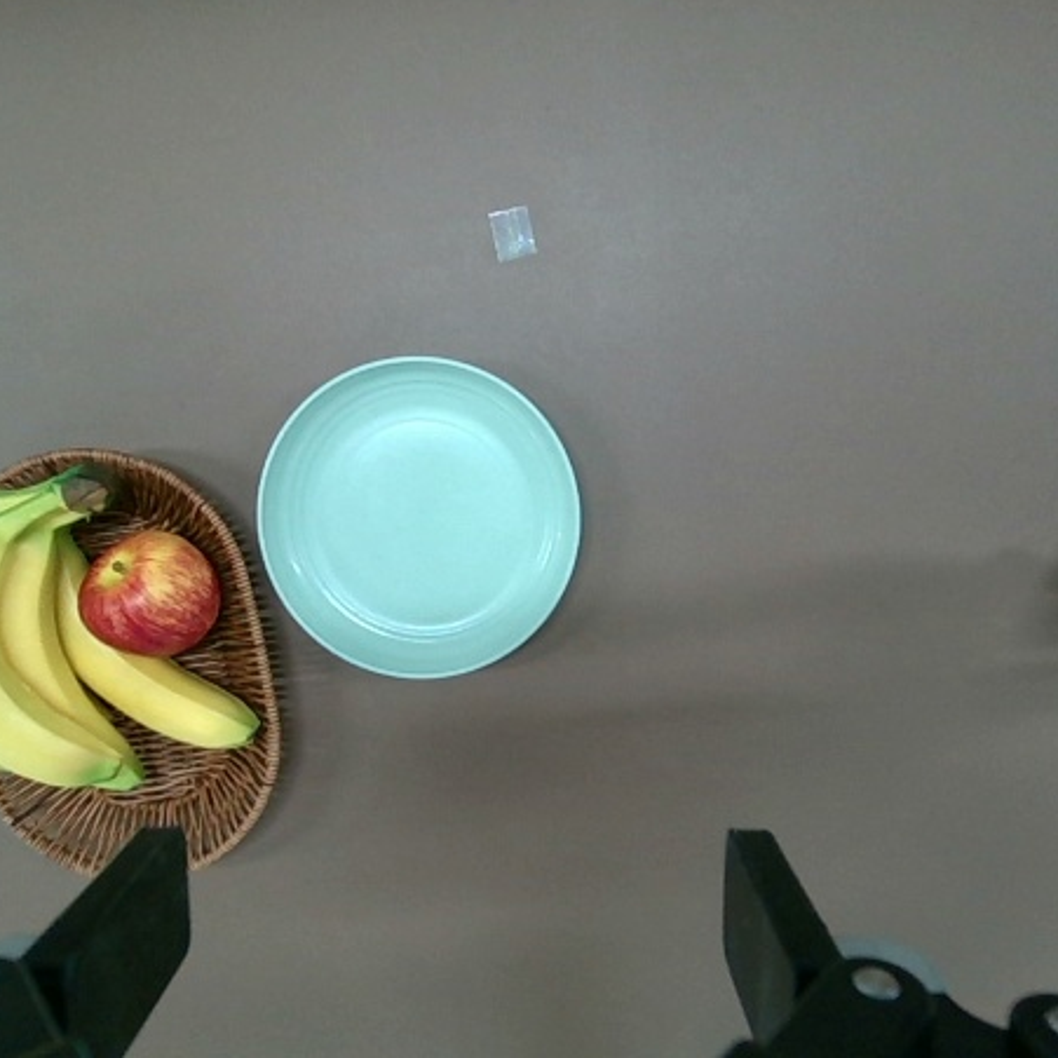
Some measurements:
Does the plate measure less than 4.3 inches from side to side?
no

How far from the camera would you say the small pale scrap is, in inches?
Somewhere near 21.8 inches.

